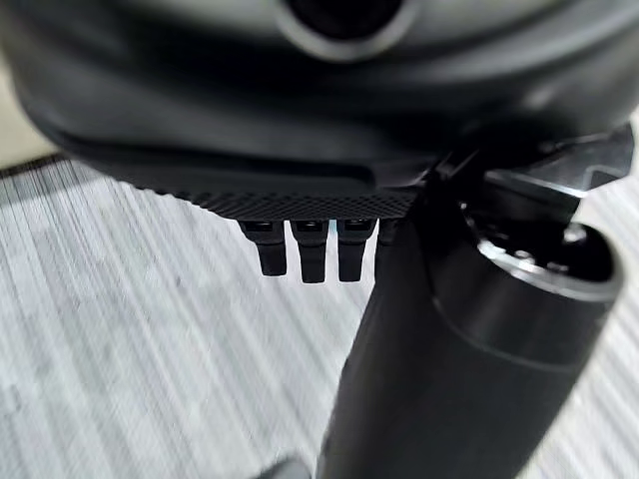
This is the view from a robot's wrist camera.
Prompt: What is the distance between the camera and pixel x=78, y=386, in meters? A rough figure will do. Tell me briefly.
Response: By my estimate, pixel x=78, y=386 is 0.62 m from the camera.

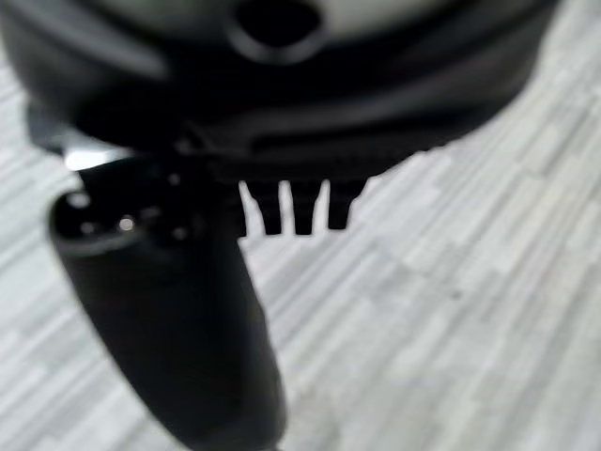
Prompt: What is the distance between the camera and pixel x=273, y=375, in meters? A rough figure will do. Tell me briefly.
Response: By my estimate, pixel x=273, y=375 is 0.09 m from the camera.

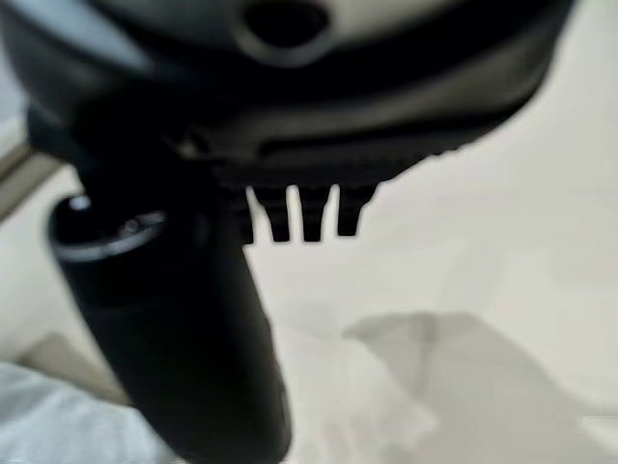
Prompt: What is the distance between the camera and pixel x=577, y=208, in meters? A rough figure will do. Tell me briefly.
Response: By my estimate, pixel x=577, y=208 is 0.25 m from the camera.

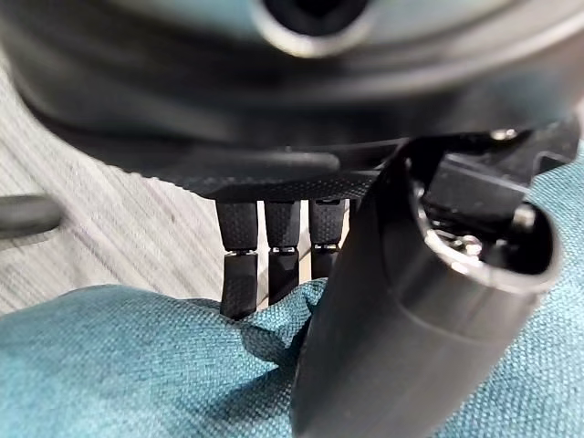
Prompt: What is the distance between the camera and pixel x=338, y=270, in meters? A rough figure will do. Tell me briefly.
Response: By my estimate, pixel x=338, y=270 is 0.08 m from the camera.

